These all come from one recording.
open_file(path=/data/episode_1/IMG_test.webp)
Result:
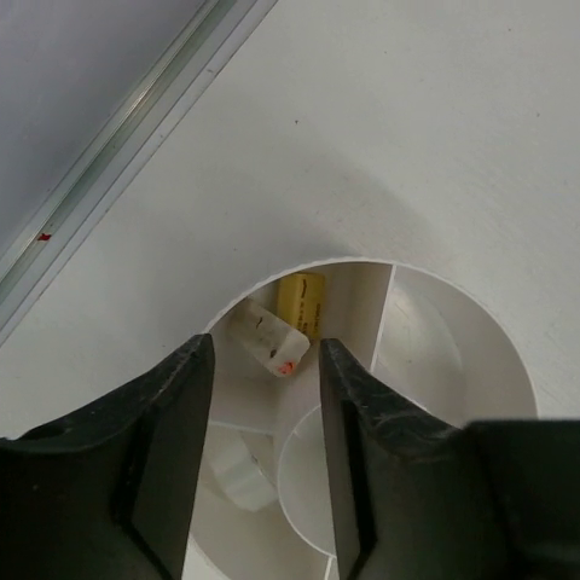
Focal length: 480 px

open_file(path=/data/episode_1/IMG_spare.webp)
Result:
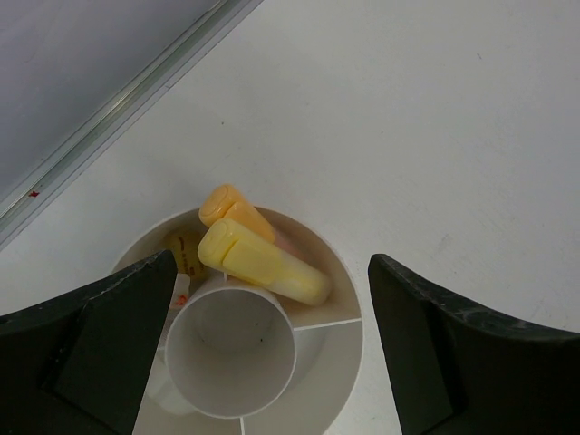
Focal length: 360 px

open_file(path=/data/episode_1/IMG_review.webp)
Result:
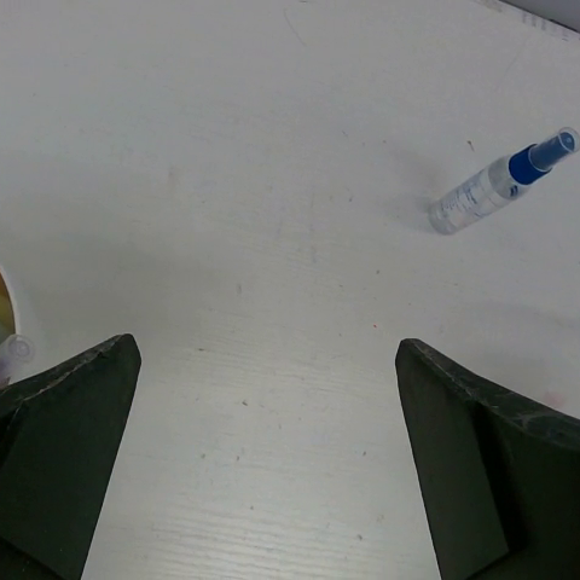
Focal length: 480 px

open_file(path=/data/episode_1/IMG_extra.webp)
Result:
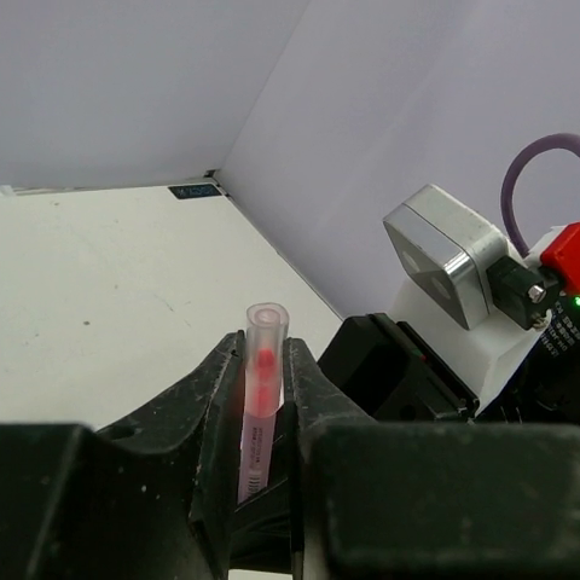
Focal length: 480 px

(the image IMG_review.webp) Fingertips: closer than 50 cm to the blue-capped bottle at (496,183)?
yes
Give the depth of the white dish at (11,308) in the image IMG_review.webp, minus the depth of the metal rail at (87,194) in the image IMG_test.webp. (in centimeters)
-6.9 cm
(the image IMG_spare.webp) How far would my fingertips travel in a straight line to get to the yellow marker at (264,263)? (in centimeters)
2.8 cm
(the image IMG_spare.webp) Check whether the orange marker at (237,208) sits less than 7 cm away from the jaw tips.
yes
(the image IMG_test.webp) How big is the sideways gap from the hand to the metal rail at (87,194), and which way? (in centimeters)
left by 11.2 cm
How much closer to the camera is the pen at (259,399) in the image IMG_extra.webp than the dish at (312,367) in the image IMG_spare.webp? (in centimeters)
10.0 cm
